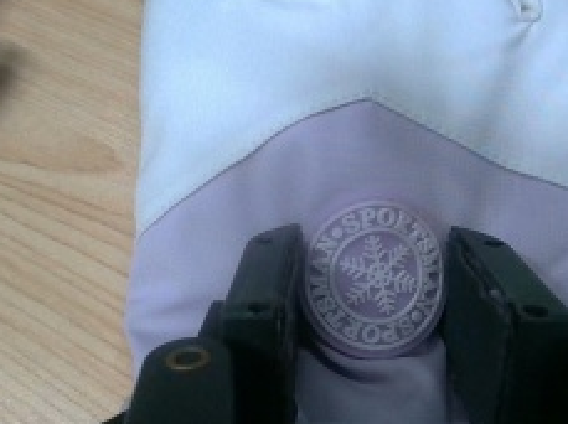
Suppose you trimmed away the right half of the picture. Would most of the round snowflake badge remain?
no
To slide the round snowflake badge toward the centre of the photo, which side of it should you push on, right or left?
right
